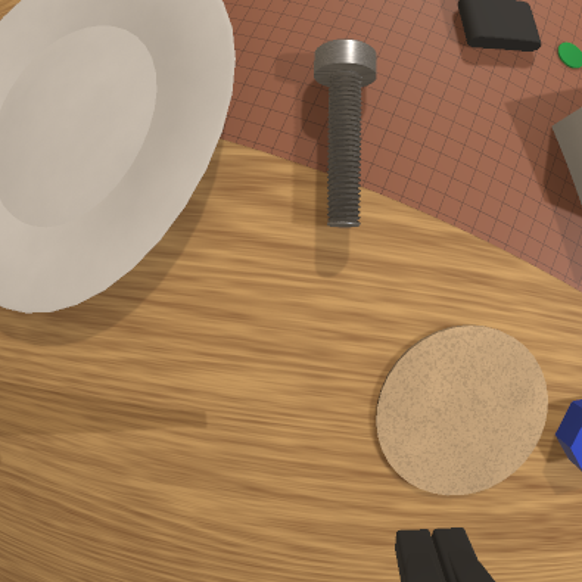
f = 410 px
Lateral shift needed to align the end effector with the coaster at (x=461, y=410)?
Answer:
1.5 inches to the right
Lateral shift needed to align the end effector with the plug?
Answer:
2.3 inches to the right
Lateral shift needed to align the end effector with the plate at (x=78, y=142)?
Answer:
7.0 inches to the left
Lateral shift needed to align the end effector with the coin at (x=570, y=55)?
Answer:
4.2 inches to the right
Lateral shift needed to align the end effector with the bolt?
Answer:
1.0 inches to the left
